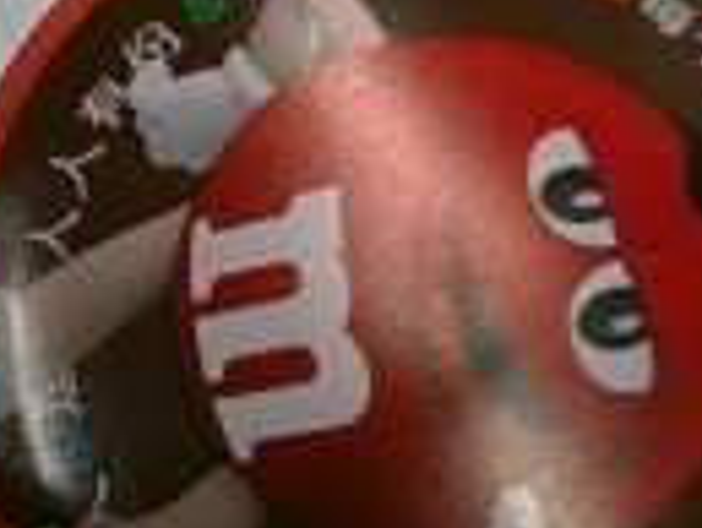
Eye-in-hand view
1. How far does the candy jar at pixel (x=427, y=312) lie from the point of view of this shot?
It's 7.8 centimetres away.
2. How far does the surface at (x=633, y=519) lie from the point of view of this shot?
It's 7.8 centimetres away.
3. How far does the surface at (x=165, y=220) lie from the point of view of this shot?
It's 7.8 centimetres away.
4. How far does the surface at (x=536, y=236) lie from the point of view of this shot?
It's 7.9 centimetres away.
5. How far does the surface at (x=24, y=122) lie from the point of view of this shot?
It's 7.7 centimetres away.
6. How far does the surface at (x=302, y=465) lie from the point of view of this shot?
It's 7.7 centimetres away.
